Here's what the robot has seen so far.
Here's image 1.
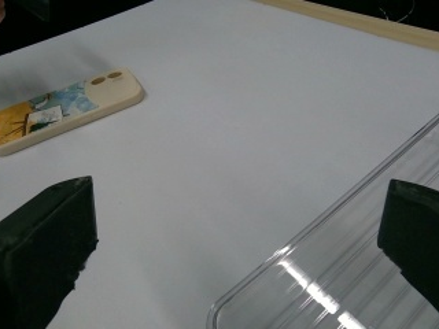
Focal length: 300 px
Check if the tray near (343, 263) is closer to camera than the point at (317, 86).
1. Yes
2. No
1
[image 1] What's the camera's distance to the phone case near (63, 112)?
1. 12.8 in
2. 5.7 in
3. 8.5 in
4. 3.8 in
1
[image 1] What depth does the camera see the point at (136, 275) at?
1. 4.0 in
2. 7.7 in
2
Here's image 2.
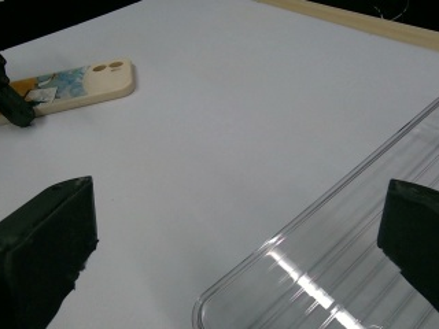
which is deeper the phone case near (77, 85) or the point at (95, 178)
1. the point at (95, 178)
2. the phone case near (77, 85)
2
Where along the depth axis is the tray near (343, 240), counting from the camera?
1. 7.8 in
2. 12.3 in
1
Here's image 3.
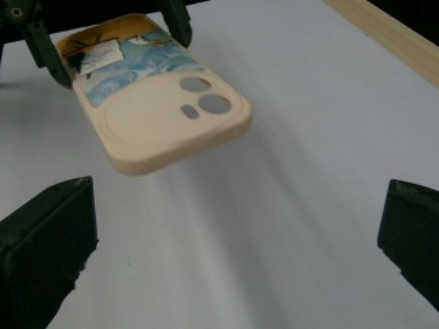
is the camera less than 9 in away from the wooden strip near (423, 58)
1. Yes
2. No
2
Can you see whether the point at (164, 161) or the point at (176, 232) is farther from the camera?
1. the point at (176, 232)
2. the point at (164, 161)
1
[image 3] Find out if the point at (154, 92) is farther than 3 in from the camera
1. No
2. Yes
2
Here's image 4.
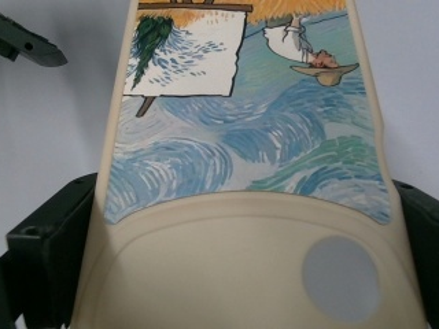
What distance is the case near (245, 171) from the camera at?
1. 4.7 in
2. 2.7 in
2
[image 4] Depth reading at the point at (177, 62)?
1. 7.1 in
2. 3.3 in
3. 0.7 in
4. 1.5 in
2
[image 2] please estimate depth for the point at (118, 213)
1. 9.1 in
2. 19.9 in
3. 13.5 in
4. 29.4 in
1
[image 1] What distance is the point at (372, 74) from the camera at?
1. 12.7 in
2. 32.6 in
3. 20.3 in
1
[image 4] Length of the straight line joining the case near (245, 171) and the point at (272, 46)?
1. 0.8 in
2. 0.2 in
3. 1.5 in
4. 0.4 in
3
